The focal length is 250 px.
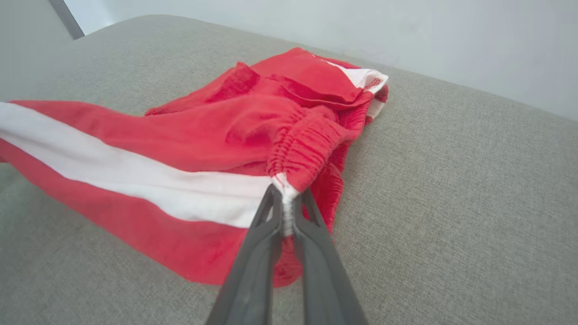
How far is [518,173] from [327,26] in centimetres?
43.4

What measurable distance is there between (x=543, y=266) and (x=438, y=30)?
1.276ft

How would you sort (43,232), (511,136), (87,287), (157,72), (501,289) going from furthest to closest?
1. (157,72)
2. (511,136)
3. (43,232)
4. (87,287)
5. (501,289)

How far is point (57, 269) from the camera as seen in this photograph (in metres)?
0.17

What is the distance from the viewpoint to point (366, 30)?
46.5 cm

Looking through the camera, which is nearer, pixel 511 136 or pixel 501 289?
pixel 501 289

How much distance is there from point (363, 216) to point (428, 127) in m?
0.12

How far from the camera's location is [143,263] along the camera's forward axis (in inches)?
6.42

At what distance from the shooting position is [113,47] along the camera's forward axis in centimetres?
44.6

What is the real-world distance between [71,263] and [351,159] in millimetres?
223

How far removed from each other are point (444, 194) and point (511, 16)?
1.120 feet

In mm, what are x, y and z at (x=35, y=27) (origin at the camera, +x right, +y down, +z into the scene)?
(-927, -494, 910)

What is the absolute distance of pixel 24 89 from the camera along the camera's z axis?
37.2 centimetres

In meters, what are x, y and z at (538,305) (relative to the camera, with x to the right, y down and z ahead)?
(0.139, 0.079, 0.121)

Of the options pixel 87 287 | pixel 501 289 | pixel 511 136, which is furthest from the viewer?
pixel 511 136

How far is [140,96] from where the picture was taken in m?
0.30

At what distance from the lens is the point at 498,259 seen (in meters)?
0.14

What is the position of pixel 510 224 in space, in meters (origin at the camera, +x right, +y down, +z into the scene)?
(0.148, 0.041, 0.155)

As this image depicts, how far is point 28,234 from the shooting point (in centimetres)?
19.4

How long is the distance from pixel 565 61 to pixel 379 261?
16.70 inches

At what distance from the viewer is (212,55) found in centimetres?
37.0

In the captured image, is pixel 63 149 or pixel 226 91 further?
pixel 226 91

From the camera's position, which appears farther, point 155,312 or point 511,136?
point 511,136
